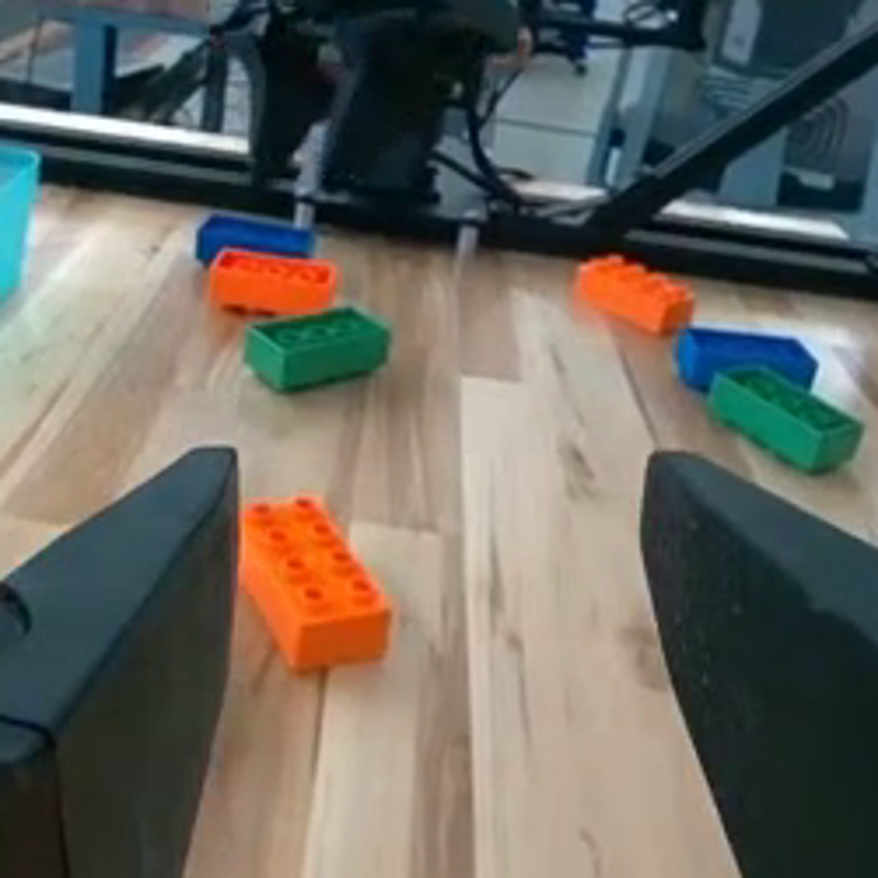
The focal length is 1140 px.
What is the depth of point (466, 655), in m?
0.373
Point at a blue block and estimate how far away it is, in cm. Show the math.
Location: (718, 351)
Opposite edges: (676, 358), (813, 358)
Size in pixels = 813 - 676 = 137 px
Actual size ≈ 7.1 cm
Distance = focal length * actual size / size in pixels = 1140 * 7.1 / 137 = 59.1 cm
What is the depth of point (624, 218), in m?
0.752
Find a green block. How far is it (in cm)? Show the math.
Location: (764, 407)
Opposite edges: (714, 378), (850, 458)
Size in pixels = sqrt((850 - 714)^2 + (458 - 378)^2) = 158 px
Actual size ≈ 7.1 cm
Distance = focal length * actual size / size in pixels = 1140 * 7.1 / 158 = 51.2 cm
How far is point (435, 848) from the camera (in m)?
0.301
